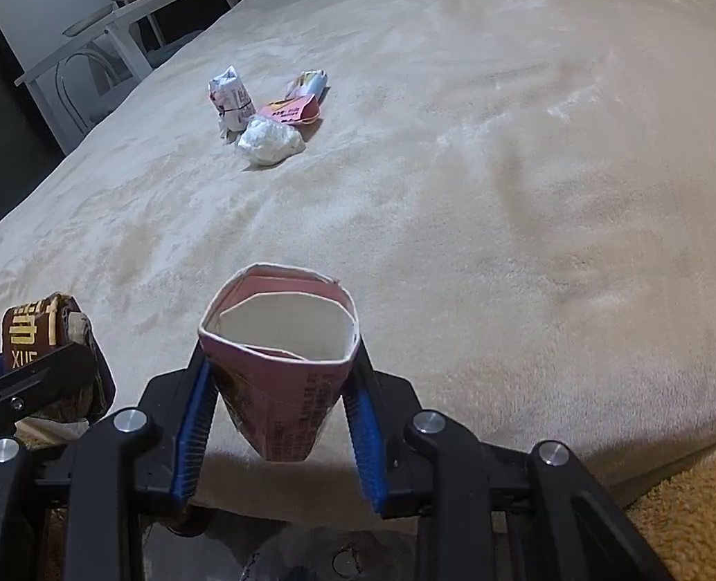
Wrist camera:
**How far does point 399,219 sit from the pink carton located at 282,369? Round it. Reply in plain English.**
A string stretched from the pink carton located at 282,369 to point 399,219 would measure 20cm.

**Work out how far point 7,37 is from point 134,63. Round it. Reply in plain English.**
The direct distance between point 7,37 and point 134,63 works out to 78cm.

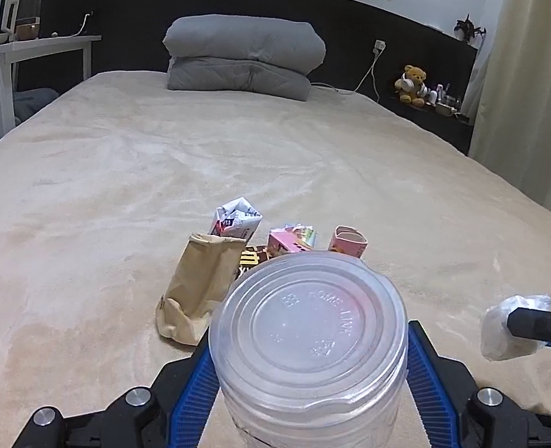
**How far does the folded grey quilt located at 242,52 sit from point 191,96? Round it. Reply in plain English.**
A string stretched from point 191,96 to the folded grey quilt located at 242,52 would measure 33cm.

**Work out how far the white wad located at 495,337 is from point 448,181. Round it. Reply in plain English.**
The direct distance between the white wad located at 495,337 and point 448,181 works out to 65cm.

